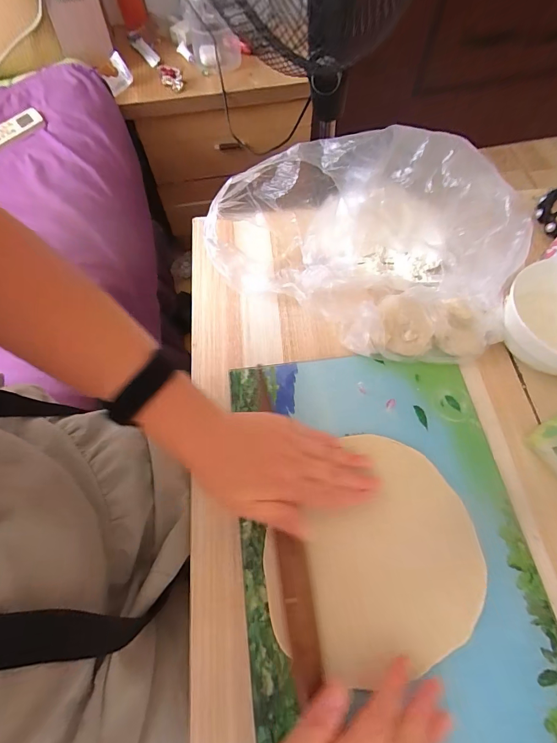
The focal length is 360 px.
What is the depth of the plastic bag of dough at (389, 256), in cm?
37.5
